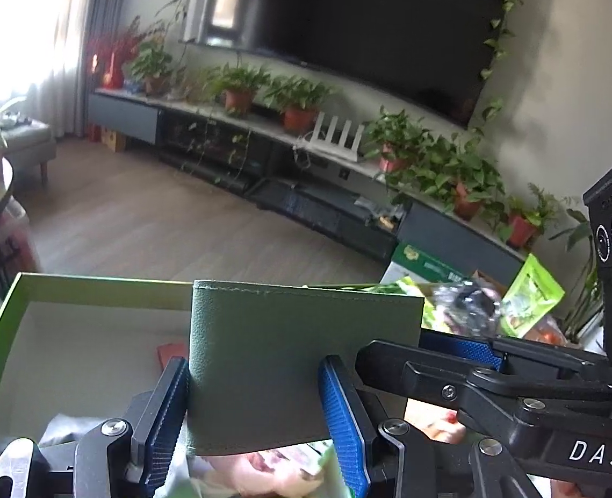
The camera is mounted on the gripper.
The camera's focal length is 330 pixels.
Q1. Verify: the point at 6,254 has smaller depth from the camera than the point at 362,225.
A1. Yes

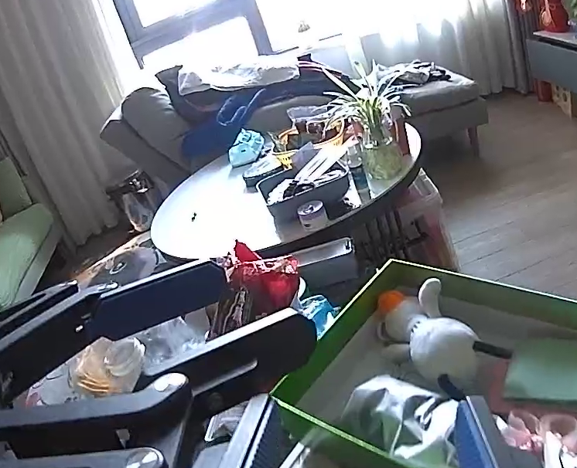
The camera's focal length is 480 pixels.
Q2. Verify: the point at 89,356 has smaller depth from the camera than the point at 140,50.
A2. Yes

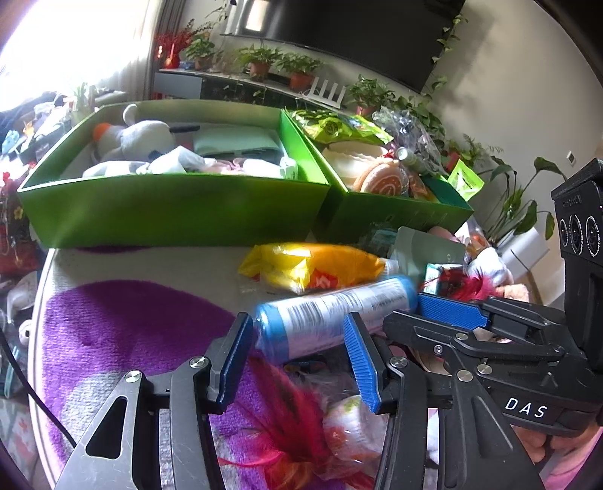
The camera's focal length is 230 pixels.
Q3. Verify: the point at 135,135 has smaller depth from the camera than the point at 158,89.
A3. Yes

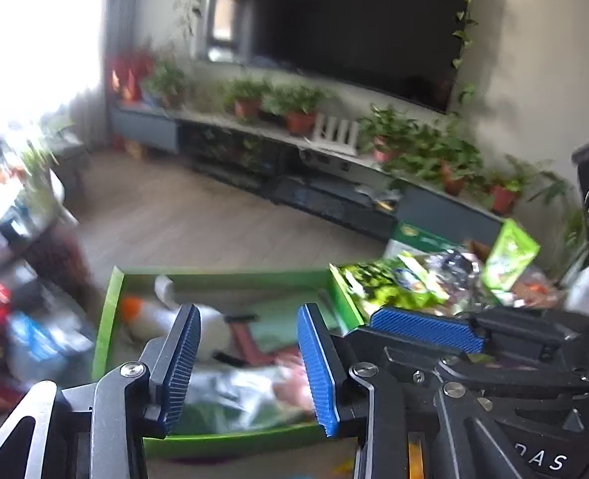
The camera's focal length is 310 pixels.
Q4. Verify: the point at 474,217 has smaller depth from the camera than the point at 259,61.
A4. Yes

